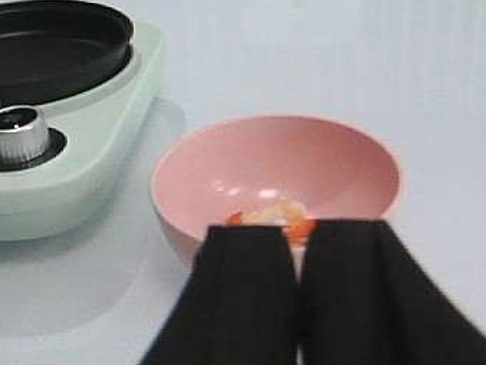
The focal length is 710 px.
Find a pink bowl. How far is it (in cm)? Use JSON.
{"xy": [243, 164], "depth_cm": 41.9}
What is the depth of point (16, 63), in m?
0.516
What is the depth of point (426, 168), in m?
0.483
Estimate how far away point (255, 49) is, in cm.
68.6
